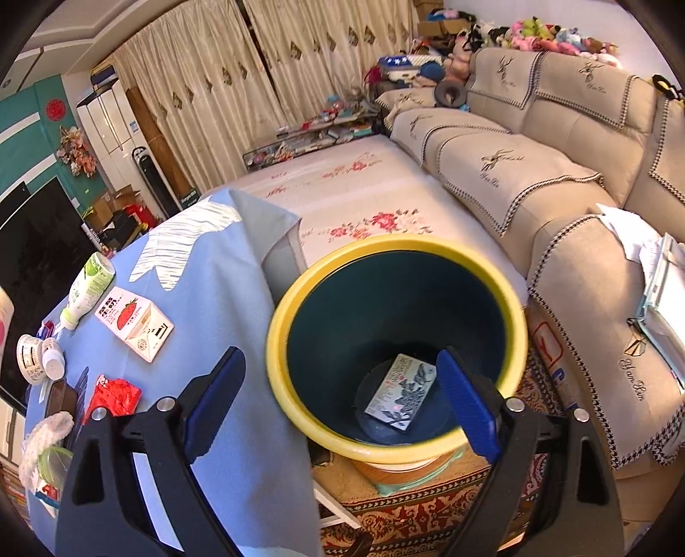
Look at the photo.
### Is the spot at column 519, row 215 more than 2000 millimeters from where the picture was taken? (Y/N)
N

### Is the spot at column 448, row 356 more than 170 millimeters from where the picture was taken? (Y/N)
N

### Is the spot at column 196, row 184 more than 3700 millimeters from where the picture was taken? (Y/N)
N

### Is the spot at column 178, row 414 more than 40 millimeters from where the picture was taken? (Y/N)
Y

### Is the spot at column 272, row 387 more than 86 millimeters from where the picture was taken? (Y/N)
Y

